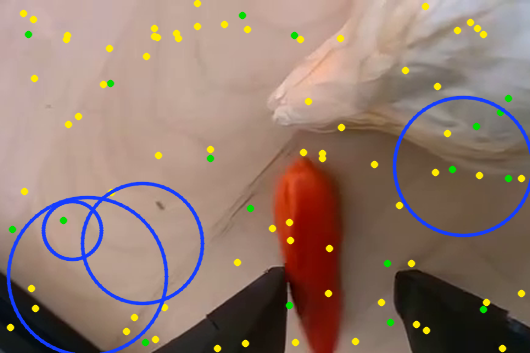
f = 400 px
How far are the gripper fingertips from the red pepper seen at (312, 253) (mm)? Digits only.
17

